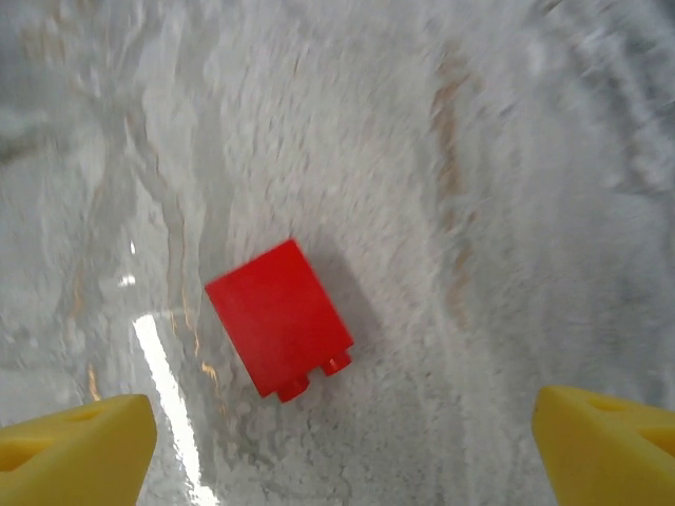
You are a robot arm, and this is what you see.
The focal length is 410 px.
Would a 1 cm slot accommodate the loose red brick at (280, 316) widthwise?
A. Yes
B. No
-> B.
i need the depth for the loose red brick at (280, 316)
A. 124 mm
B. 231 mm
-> A.
